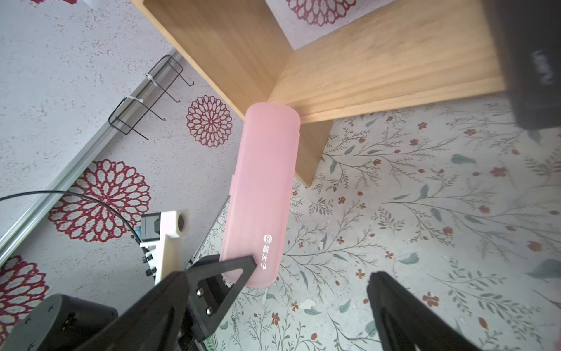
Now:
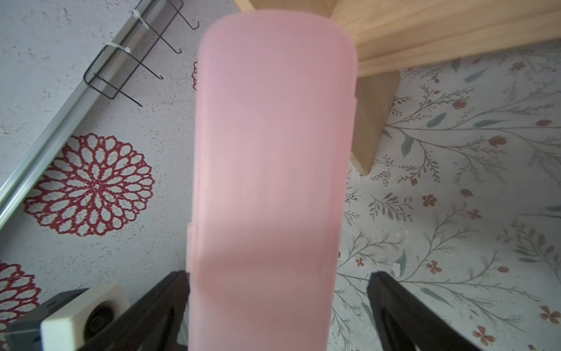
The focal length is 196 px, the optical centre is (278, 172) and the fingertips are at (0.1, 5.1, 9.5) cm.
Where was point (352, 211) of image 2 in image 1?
[299, 212]
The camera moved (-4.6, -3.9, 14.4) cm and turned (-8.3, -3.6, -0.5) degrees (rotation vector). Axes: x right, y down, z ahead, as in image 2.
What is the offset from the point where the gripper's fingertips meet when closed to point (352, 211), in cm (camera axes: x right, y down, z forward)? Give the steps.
In image 1: (299, 212)
Lens distortion: small
Without the rotation = (299, 212) rotated by (8.3, 3.6, 0.5) degrees = (311, 184)
Disparity in x = 311 - 352 = -41 px
Pixels from centre = 311 - 278 = 33 px
Depth = (focal length * move right - pixels from centre * move ahead) / disparity = (196 * (-4.6) - 33 * 14.4) / (-41) = (-901.6 - 475.2) / (-41) = -1376.8 / (-41) = 33.6 cm
Right of the camera ~ 12.9 cm
Down from the camera ~ 6.3 cm
Offset = (right, down, depth) - fingertips = (12.9, 6.3, 33.6) - (0.1, 5.1, 9.5) = (12.8, 1.2, 24.1) cm
Would closing now pinch that exact spot? no
